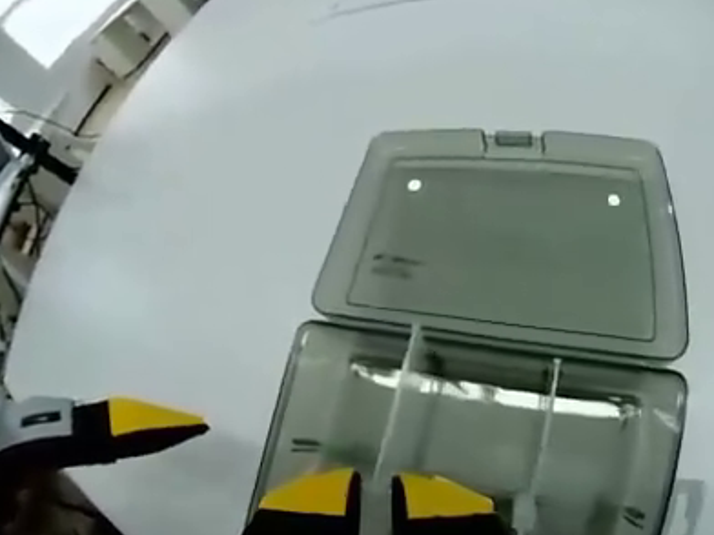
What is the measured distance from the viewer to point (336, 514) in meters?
0.08

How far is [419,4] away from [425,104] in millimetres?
182

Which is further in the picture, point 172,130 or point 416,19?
point 172,130

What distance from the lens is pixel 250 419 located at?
20.9 centimetres

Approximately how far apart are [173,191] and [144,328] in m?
0.14

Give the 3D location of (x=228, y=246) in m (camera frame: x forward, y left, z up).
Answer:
(0.278, 0.096, 0.017)

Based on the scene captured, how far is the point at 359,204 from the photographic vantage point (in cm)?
20.2

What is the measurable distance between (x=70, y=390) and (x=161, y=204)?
22.0 centimetres

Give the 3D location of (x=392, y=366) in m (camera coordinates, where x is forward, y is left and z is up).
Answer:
(0.186, -0.017, -0.049)

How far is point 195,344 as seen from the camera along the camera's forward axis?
251mm

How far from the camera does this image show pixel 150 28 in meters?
3.37

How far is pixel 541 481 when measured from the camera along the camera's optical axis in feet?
0.44

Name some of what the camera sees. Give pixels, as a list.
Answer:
- clear grey plastic box (503, 246)
- clear divider (407, 375)

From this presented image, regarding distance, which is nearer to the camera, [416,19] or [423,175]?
[423,175]

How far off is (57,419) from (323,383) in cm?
13.7

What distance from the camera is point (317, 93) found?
32.1 cm

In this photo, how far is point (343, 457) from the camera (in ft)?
0.58

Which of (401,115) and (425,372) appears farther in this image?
(401,115)
